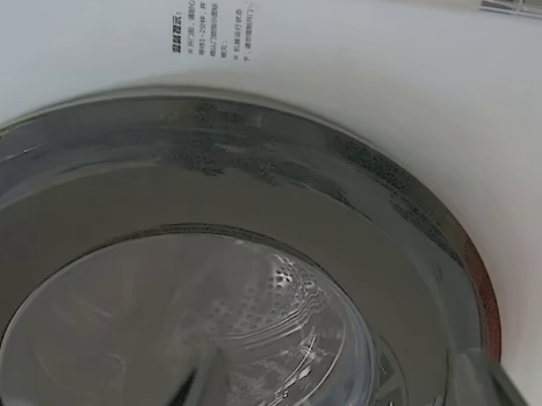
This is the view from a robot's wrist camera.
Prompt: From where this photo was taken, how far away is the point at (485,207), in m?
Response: 0.446 m

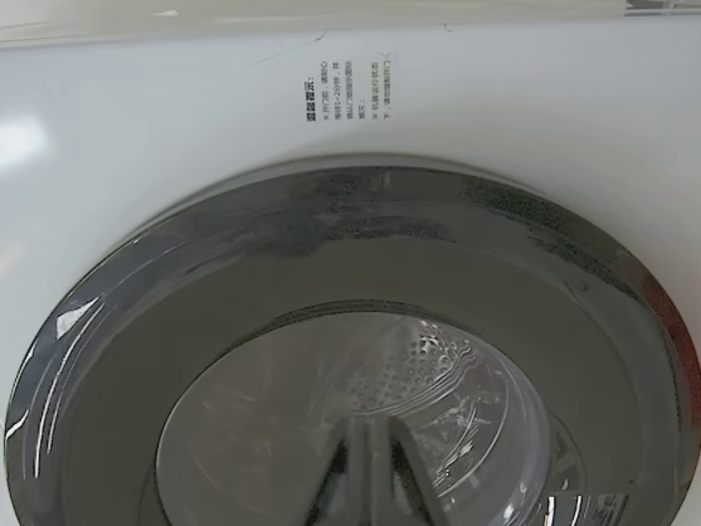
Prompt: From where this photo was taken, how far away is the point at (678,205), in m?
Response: 0.410 m

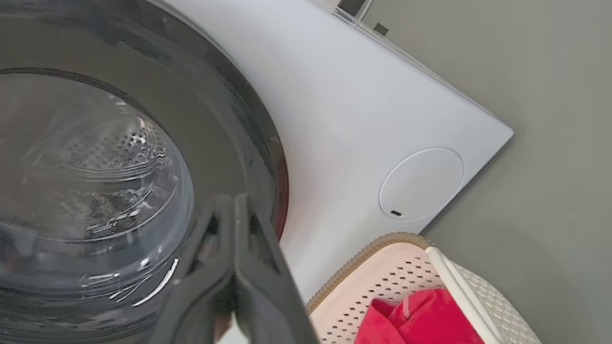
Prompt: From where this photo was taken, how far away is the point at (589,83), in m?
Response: 0.567 m

